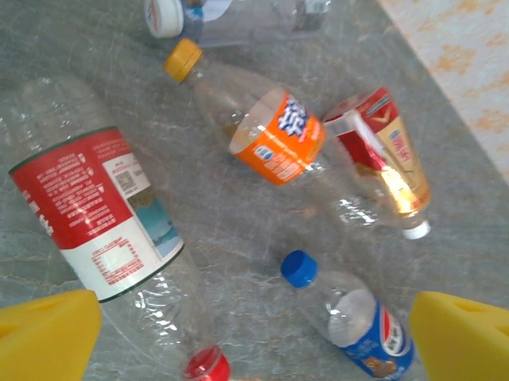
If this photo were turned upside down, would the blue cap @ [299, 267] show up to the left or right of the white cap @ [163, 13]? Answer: Left.
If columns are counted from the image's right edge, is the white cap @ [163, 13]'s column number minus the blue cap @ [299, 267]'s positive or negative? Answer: Positive.
